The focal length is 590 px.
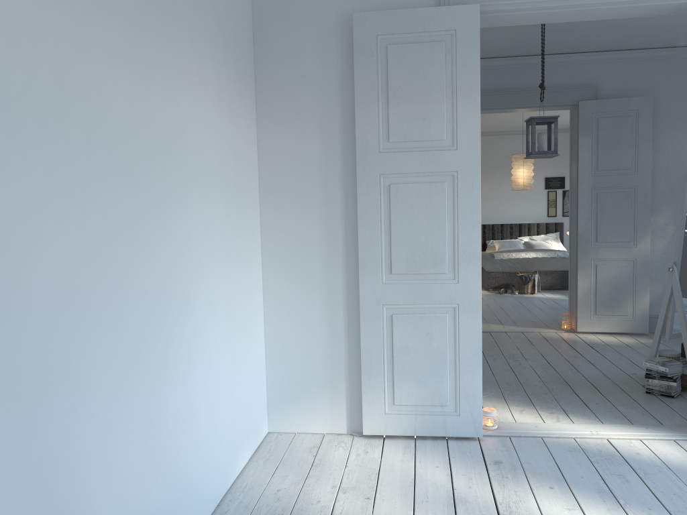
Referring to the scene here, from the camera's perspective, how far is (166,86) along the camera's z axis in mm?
2171

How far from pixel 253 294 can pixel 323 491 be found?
1107 millimetres

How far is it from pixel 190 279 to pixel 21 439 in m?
1.08

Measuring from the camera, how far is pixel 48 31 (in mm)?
1478

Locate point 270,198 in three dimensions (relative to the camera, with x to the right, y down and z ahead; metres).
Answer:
(-0.42, -0.40, 3.40)

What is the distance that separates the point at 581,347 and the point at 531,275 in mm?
3632

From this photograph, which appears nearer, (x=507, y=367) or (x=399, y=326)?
(x=399, y=326)

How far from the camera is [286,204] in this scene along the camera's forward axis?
3.39 metres

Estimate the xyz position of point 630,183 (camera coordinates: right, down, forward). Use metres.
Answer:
(2.83, -0.84, 5.86)

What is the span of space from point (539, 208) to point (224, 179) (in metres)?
9.78

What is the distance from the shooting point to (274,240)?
3420 millimetres

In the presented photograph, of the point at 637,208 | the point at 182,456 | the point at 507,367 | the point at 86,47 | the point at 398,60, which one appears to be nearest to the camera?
the point at 86,47

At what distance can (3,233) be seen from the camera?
1307mm

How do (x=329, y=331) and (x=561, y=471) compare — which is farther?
(x=329, y=331)

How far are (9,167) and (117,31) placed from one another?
27.5 inches

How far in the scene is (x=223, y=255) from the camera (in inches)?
109

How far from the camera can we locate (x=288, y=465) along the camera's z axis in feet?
10.0

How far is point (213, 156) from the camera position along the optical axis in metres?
2.66

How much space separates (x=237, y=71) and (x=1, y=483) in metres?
2.30

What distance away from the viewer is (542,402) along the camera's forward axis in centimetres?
393

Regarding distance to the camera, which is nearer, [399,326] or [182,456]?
[182,456]

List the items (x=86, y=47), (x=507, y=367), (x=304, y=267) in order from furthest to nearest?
1. (x=507, y=367)
2. (x=304, y=267)
3. (x=86, y=47)

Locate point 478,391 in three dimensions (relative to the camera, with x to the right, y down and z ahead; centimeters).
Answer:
(74, 68, 328)
